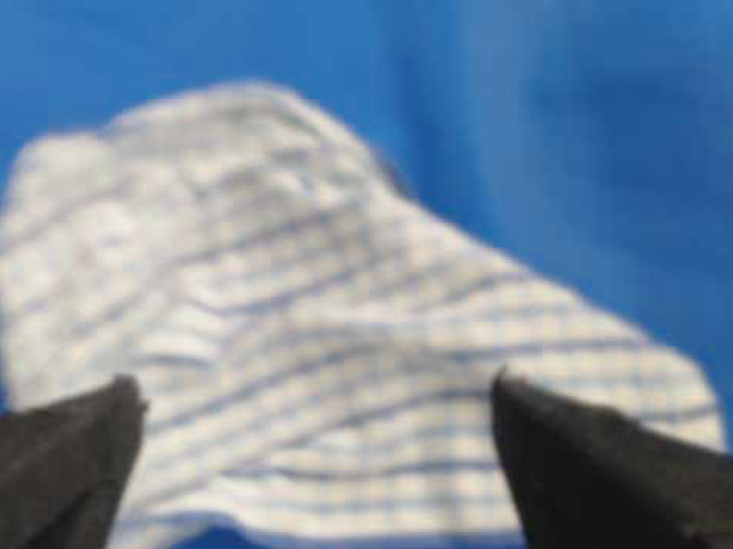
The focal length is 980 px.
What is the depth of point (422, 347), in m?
0.377
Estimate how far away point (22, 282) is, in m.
0.380
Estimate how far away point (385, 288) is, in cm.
38.4
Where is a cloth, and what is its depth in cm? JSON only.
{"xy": [215, 246], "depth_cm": 37.8}
